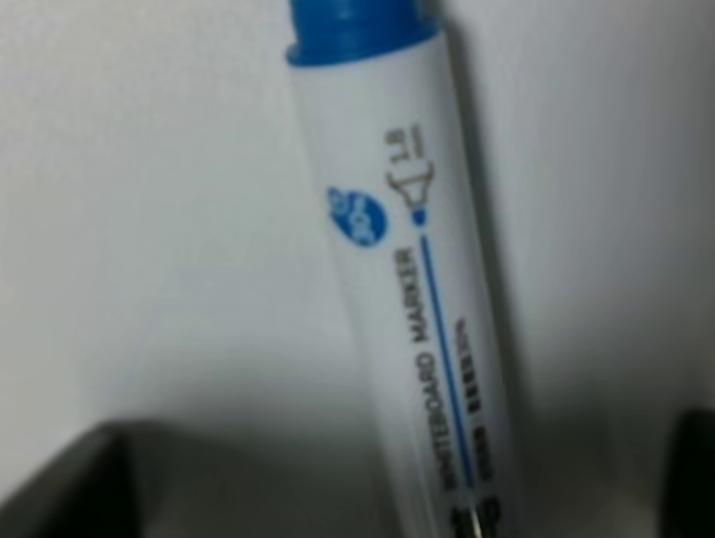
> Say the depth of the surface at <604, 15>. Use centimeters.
Somewhere near 9.6 centimeters.
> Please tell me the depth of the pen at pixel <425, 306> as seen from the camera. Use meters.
It's about 0.093 meters away.
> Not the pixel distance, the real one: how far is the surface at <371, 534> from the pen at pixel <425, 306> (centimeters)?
The distance is about 4.4 centimeters.
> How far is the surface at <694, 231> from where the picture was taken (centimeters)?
Close to 10.6 centimeters.
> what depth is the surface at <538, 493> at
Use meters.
0.120 meters, roughly.
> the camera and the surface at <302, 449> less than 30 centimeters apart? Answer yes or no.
yes
